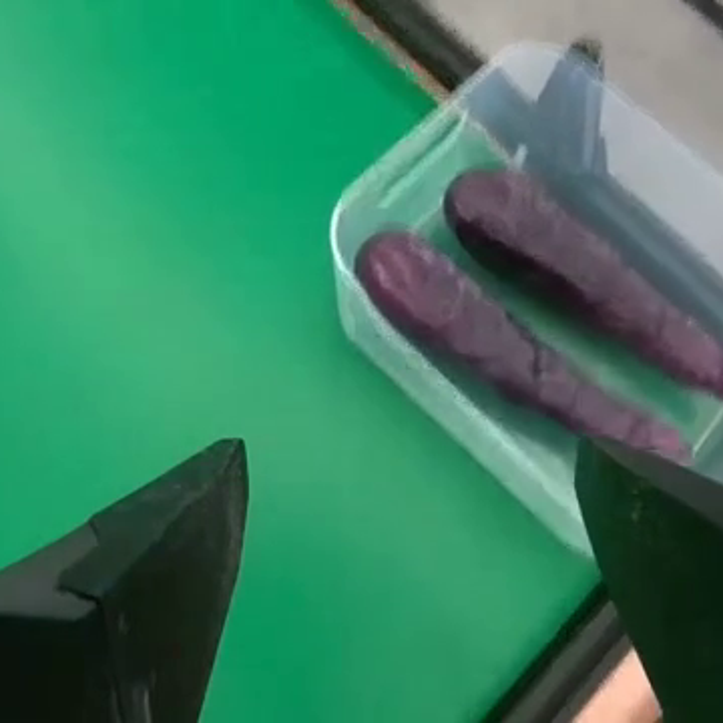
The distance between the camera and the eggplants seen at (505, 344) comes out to 276 millimeters.
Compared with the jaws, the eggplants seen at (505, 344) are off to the right.
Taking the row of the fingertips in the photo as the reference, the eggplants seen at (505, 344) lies above it.
